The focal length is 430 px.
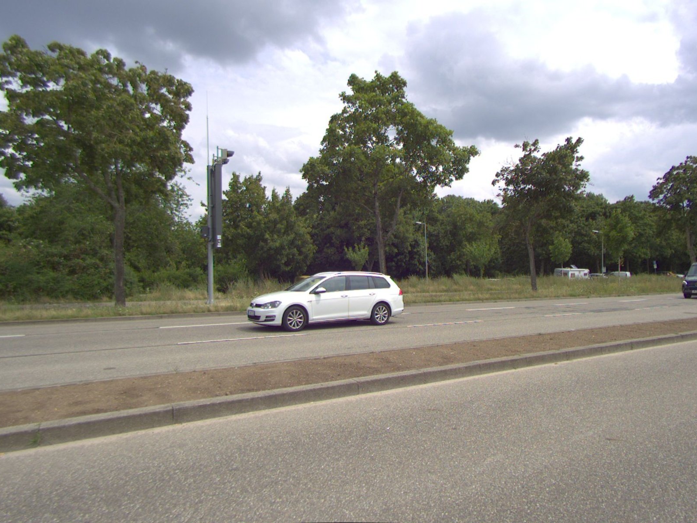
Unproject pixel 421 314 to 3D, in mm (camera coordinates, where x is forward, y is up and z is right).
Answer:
(14062, -1679, 2414)

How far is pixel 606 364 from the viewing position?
6.45m

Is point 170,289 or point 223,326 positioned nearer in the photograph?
point 223,326

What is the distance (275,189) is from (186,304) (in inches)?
905

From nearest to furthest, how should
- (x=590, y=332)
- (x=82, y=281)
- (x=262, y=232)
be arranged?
(x=590, y=332), (x=82, y=281), (x=262, y=232)

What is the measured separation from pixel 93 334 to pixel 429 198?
17.1 metres

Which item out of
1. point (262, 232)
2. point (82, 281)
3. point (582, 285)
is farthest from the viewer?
point (262, 232)

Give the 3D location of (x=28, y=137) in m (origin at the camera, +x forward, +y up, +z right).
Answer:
(15.09, 4.17, -11.21)

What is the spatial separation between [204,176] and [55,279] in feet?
29.4

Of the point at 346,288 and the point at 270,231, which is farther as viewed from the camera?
the point at 270,231

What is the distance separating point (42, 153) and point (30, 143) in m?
0.48

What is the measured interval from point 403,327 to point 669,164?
45.0 metres

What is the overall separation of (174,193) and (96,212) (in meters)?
4.08

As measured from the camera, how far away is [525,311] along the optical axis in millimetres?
14892

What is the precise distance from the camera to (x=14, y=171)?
47.3 feet

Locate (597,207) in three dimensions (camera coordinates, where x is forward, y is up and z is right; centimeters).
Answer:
(7328, 887, 4248)

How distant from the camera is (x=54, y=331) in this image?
10455mm

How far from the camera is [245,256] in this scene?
3892 cm

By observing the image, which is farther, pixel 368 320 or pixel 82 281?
pixel 82 281

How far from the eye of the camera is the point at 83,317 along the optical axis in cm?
1383

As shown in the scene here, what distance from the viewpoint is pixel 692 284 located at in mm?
27082

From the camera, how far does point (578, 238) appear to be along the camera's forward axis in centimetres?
6785

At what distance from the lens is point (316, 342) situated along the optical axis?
331 inches
